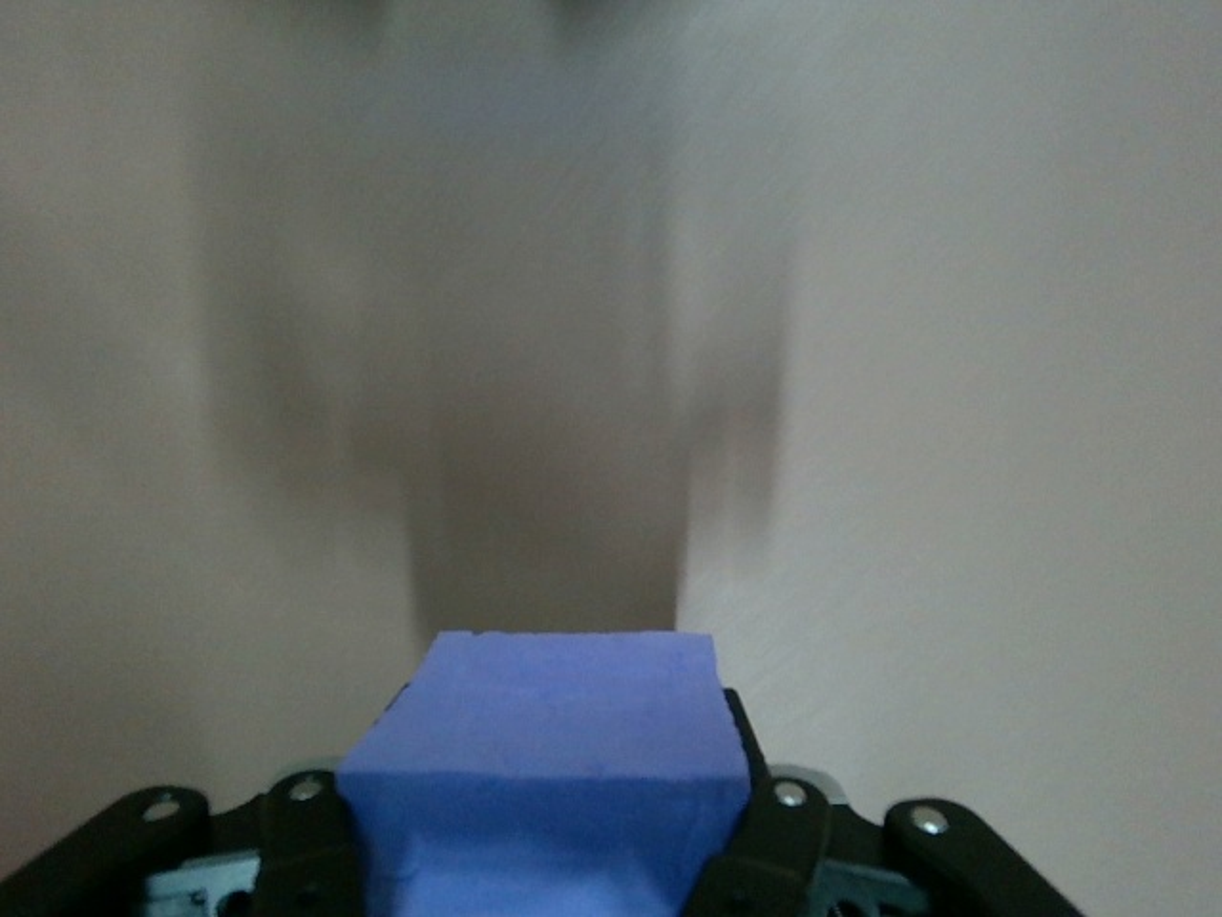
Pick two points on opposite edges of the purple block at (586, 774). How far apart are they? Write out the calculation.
Physical size ≈ 6.1 cm
Endpoints: (338, 774), (747, 774)
Apparent size = 747 - 338 = 409 px
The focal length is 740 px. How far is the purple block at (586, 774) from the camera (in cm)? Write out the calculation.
Depth = focal length * physical size / apparent size = 740 * 6.1 / 409 = 11.0 cm
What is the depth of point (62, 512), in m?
0.20
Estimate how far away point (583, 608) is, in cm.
20.0
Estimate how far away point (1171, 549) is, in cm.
19.5
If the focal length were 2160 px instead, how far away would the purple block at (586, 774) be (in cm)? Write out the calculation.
Depth = focal length * physical size / apparent size = 2160 * 6.1 / 409 = 32.2 cm
